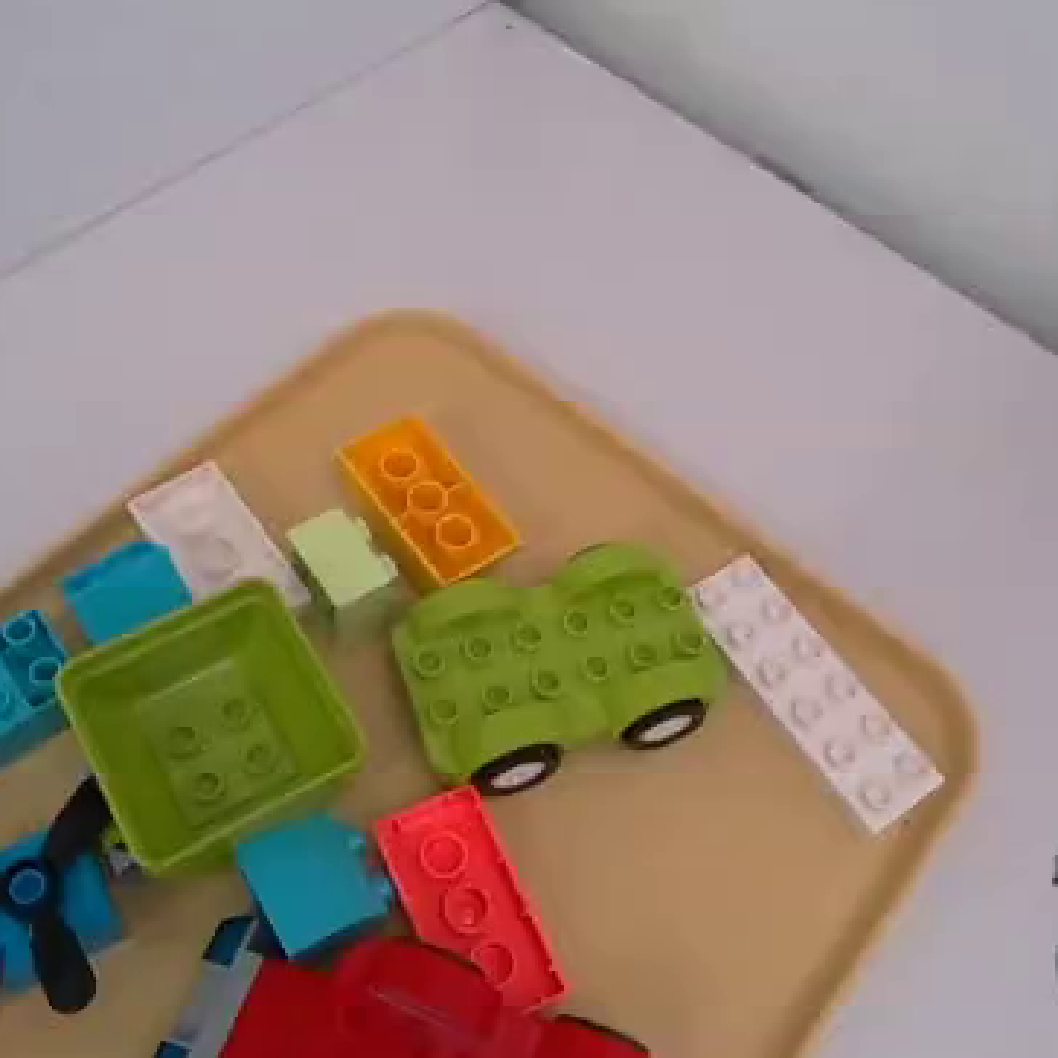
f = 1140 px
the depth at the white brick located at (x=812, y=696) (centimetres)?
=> Estimated at 36.3 centimetres.
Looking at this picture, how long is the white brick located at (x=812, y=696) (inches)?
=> Maybe 3.8 inches.
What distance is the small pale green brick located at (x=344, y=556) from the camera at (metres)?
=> Roughly 0.348 metres.
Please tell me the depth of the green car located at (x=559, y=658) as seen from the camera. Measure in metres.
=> Approximately 0.348 metres.
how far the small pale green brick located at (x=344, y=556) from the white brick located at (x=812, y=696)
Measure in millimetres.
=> Around 155 millimetres.
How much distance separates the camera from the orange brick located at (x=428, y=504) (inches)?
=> Estimated at 14.9 inches.
